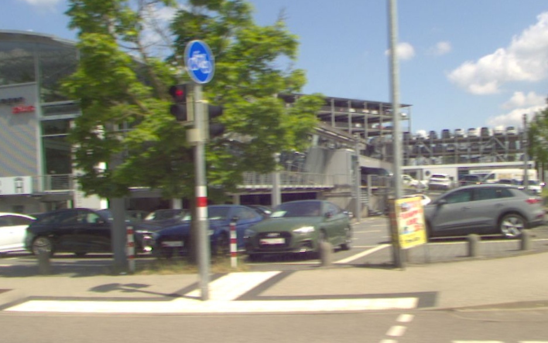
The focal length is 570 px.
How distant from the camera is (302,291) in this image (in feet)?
29.1

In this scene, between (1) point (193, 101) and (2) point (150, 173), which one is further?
(2) point (150, 173)

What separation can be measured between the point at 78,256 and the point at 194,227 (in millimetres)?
7085

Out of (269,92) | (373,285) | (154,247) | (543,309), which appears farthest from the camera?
(154,247)

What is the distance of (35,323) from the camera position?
752 centimetres

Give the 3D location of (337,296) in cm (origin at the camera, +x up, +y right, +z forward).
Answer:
(-180, 95, 845)

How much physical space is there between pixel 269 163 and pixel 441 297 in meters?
4.34

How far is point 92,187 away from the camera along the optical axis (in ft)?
38.7

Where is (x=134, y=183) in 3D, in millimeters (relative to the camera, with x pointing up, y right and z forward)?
(-229, -2686, 11349)

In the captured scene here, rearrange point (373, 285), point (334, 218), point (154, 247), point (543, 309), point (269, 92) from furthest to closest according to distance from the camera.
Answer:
point (334, 218) → point (154, 247) → point (269, 92) → point (373, 285) → point (543, 309)

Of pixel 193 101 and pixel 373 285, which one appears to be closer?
pixel 373 285

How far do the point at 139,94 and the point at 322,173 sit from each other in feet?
140

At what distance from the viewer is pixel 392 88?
10.8 meters

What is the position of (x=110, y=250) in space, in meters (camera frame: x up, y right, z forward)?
(-2.16, -4.66, 16.61)

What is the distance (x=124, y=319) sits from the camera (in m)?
7.60

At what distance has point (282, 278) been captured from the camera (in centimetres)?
1008

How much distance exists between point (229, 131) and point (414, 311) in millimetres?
4962

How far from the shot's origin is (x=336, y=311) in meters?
7.62

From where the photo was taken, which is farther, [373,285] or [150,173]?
[150,173]

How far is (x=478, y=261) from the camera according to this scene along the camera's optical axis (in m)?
11.5

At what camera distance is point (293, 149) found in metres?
11.4

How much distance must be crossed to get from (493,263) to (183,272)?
611 centimetres

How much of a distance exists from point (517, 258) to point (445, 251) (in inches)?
93.3
